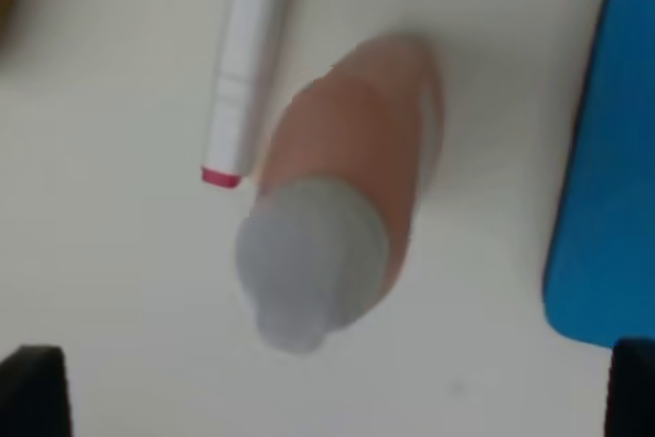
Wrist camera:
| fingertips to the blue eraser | 13cm. |
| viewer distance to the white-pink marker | 24cm. |
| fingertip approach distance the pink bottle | 5cm. |
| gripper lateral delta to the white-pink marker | Left 2cm. |
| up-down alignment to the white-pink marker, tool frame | Up 3cm. |
